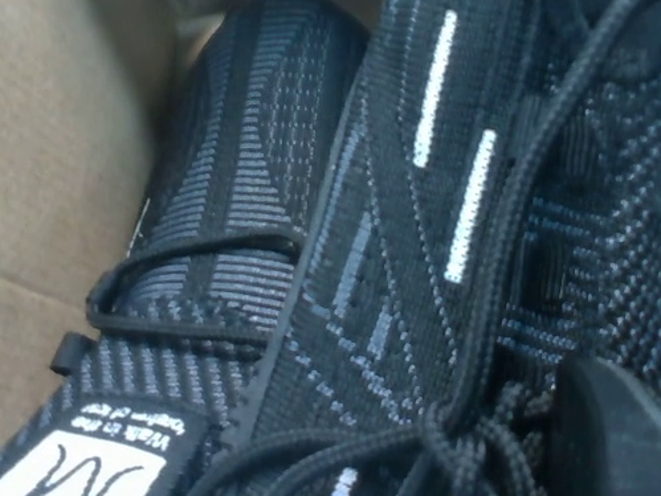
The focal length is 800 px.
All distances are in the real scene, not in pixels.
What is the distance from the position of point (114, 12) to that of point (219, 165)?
0.271 ft

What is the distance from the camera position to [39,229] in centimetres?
23.4

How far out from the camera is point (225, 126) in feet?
0.780

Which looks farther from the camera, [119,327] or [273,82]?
[273,82]

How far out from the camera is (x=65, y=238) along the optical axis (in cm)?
24.4

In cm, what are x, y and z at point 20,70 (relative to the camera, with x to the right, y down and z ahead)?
(-8.8, -5.0, 23.0)

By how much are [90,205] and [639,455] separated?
21.1cm

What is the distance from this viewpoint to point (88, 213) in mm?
255

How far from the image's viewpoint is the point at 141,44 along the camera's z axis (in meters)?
0.287

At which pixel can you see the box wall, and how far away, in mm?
[16,118], 227 mm

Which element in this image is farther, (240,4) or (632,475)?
(240,4)

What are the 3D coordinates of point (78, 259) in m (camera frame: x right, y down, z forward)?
(-0.078, 0.004, 0.249)

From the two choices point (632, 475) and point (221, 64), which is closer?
point (632, 475)

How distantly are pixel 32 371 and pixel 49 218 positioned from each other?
45mm

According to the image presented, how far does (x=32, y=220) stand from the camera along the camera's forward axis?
9.10 inches

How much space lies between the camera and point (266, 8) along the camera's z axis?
0.262 meters

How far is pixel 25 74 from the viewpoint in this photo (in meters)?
0.232

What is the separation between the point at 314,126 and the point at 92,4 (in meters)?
0.090
